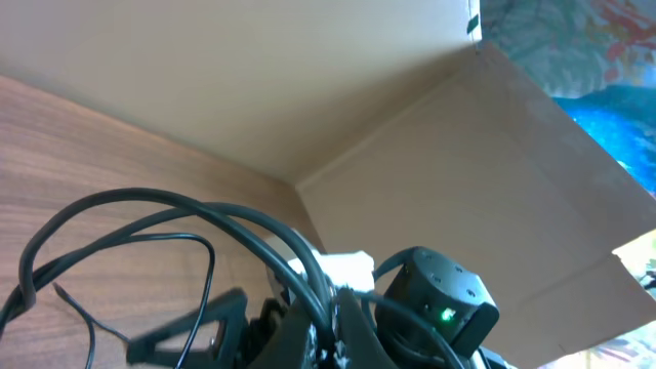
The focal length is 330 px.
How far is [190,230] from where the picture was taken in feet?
2.05

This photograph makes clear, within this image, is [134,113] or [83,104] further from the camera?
[134,113]

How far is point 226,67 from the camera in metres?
0.66

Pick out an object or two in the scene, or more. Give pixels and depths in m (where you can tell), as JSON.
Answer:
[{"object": "cables", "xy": [154, 194]}, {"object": "cardboard wall", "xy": [431, 154], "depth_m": 1.015}]

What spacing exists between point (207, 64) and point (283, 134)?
1.032 feet

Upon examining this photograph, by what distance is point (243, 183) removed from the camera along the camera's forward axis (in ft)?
2.94

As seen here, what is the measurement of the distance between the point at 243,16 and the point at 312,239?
2.170 feet

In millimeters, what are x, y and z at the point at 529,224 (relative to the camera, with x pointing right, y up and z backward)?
(527, -103, -867)

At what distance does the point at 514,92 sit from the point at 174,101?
89.6 cm

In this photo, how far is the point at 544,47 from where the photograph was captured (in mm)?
1423

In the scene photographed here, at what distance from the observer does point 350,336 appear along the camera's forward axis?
0.214 feet

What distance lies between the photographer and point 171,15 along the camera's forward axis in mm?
530

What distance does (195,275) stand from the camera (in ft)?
1.89

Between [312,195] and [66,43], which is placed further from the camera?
[312,195]

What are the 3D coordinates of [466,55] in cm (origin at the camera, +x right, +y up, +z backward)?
(41.1, 38.7, -98.5)

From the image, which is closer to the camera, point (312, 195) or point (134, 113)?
point (134, 113)

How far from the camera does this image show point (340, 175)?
1124mm

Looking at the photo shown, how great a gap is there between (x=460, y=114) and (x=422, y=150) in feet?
0.51
